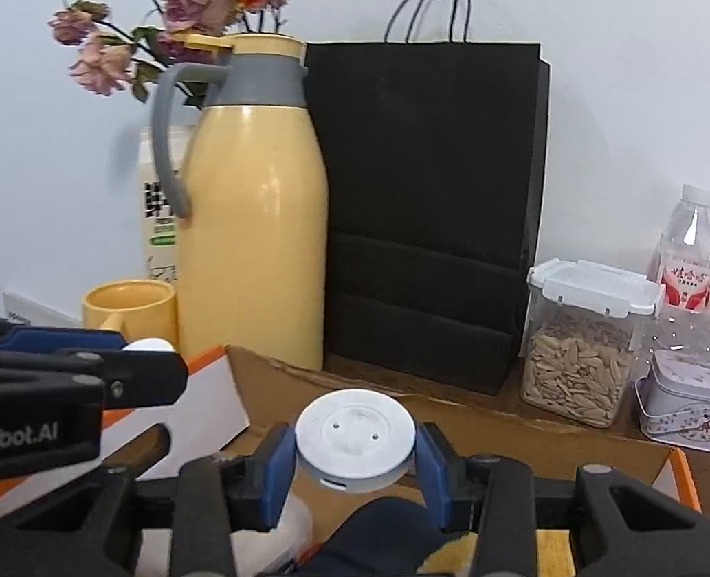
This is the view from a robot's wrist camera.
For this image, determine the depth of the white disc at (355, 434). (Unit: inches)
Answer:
5.6 in.
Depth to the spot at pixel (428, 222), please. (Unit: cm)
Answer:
47.5 cm.
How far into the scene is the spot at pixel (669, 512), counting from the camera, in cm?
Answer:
6.7 cm.
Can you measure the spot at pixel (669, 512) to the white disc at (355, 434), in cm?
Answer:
9.2 cm.
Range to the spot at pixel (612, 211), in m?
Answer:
0.494 m.
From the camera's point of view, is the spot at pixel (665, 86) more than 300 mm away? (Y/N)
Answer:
Y.
